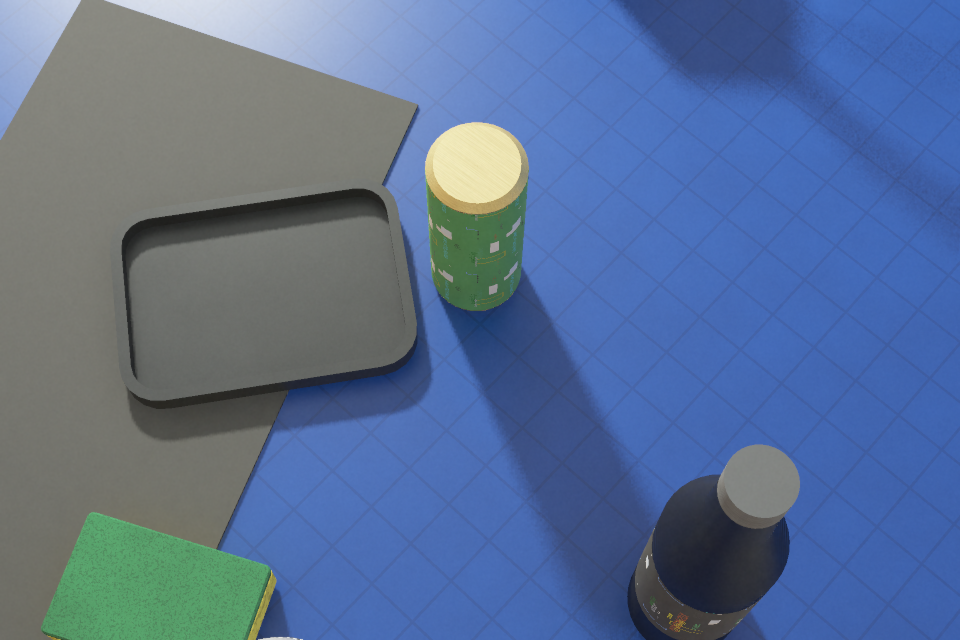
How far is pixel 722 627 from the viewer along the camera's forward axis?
69.9 cm

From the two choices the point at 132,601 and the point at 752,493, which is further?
the point at 132,601

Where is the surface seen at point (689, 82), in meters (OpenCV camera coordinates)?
(0.132, -0.149, 0.906)

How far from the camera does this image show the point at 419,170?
0.88 meters

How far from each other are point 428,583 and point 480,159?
0.23 meters

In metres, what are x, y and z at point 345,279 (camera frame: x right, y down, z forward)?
(-0.079, -0.024, 0.847)

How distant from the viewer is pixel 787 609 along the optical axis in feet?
2.56

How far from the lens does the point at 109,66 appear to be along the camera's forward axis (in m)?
0.91

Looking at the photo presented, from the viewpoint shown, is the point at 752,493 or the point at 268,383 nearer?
the point at 752,493

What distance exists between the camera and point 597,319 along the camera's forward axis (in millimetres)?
844

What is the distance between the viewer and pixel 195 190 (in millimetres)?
872

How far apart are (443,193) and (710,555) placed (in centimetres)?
22.9

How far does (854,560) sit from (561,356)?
7.81 inches

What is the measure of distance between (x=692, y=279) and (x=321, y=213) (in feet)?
0.74

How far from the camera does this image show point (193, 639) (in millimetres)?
742

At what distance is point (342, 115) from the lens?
2.929ft

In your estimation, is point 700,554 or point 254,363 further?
point 254,363
